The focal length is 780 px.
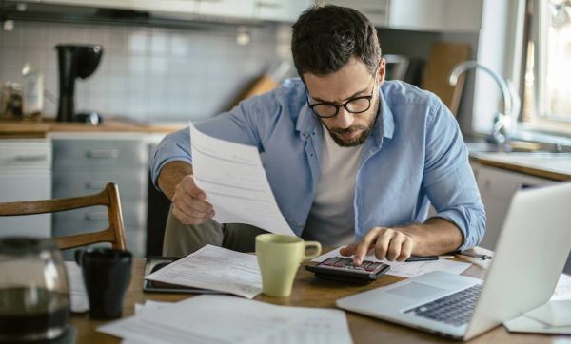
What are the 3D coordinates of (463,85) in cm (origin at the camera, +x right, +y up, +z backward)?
(100, 49, -434)

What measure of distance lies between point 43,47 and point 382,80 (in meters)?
2.59

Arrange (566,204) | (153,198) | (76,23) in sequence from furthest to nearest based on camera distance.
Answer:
(76,23)
(153,198)
(566,204)

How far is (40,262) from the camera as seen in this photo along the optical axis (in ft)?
3.29

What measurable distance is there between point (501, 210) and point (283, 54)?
1808 mm

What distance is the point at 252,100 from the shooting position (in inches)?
85.4

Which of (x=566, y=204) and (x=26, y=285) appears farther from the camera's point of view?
(x=566, y=204)

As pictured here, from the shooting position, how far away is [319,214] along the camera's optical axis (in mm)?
2055

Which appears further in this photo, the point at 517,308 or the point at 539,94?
the point at 539,94

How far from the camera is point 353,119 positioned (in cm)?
187

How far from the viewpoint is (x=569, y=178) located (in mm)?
2945

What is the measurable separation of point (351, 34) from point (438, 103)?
1.18ft

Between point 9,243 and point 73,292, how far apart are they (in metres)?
0.33

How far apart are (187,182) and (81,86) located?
2709 millimetres

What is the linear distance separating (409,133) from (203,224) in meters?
0.58

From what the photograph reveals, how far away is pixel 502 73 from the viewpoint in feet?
14.1

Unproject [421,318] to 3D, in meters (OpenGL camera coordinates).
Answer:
(0.22, -0.23, -1.24)

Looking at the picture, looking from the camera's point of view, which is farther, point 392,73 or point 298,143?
point 392,73

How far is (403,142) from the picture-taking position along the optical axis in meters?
2.00

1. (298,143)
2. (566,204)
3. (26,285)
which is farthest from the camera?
(298,143)

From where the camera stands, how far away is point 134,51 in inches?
168

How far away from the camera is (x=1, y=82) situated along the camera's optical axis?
155 inches

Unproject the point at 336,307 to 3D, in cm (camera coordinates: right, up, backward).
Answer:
(9, -23, -131)
